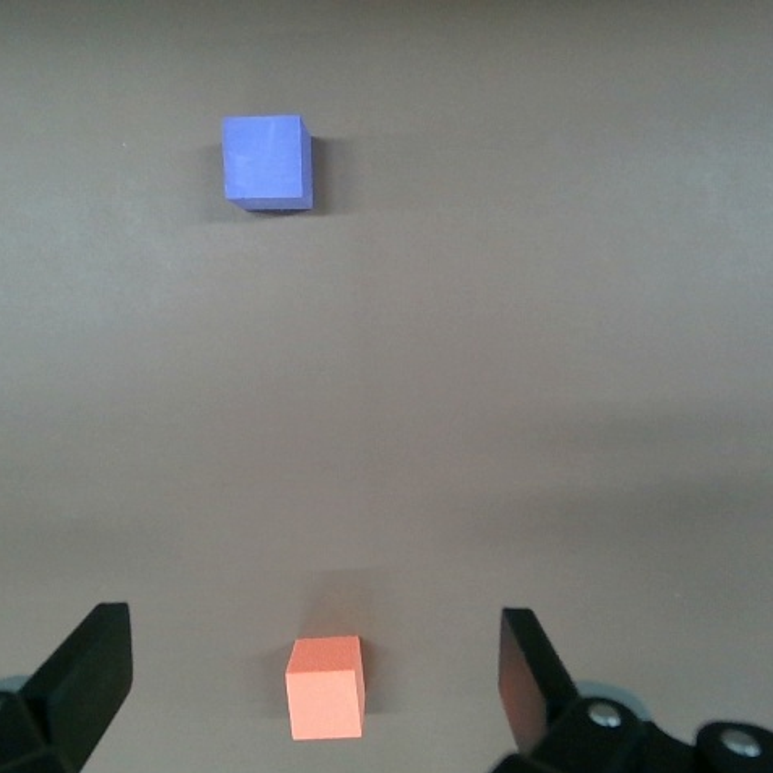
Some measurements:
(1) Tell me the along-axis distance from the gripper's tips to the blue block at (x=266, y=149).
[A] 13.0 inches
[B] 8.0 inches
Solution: [A] 13.0 inches
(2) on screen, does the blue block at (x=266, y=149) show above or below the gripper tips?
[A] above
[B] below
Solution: [A] above
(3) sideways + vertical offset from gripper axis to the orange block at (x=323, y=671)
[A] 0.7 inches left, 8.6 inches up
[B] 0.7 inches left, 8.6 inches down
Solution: [B] 0.7 inches left, 8.6 inches down
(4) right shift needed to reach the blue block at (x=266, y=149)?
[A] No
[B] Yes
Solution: [A] No
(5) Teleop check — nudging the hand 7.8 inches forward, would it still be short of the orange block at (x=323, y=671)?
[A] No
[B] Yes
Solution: [B] Yes
